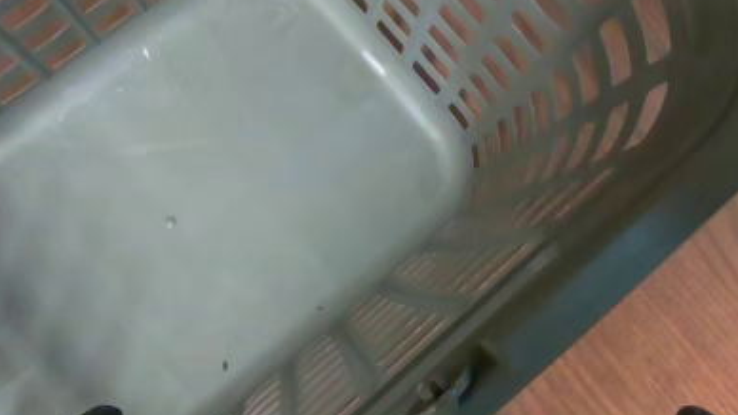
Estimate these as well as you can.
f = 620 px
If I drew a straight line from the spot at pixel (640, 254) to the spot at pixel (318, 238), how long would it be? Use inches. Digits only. 10.8
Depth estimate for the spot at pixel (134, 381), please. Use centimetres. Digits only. 39.2
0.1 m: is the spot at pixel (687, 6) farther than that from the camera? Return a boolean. True
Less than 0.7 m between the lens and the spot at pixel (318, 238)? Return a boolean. True
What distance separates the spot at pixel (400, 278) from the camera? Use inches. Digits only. 15.1
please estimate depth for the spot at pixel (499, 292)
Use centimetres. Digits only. 17.6
